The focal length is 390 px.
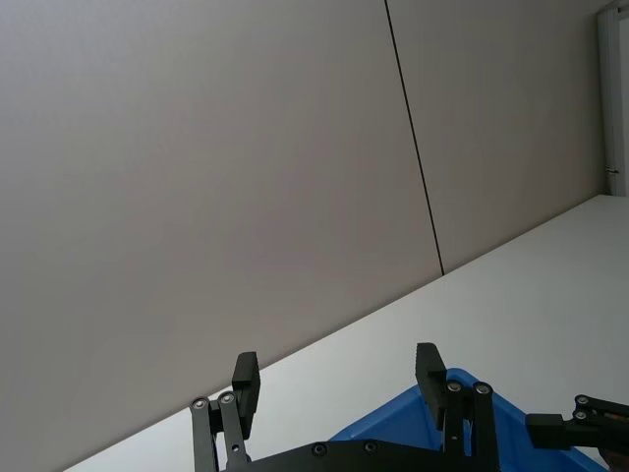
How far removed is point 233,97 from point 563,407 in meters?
0.505

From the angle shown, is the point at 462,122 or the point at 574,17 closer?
the point at 462,122

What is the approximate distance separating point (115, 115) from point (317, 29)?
0.285 meters

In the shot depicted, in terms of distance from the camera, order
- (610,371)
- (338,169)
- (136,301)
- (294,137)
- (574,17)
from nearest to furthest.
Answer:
1. (610,371)
2. (136,301)
3. (294,137)
4. (338,169)
5. (574,17)

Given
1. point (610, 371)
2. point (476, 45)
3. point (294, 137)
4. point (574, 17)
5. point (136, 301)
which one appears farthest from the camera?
point (574, 17)

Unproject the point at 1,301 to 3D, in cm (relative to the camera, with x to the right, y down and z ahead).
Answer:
(-35.0, 7.9, 42.7)

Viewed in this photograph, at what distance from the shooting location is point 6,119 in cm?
40.2

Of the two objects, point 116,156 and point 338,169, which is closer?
point 116,156

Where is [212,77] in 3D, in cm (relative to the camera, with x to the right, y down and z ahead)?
(-12.9, -19.0, 47.9)

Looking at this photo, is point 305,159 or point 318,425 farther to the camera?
point 305,159

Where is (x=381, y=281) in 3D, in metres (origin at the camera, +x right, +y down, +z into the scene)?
(0.107, 0.084, 0.635)

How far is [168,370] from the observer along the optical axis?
517mm

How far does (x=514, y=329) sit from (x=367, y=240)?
0.781ft

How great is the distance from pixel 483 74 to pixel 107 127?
0.578m

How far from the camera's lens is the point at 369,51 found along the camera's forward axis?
0.560m

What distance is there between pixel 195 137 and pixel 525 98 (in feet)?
1.911

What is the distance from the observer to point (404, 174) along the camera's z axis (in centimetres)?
61.7

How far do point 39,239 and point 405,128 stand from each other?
51.2cm

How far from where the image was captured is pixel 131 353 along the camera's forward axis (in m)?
0.493

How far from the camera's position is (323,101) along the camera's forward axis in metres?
0.544

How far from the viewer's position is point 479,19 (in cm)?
62.5

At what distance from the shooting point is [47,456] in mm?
471

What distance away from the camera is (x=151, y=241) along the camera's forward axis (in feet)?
1.580
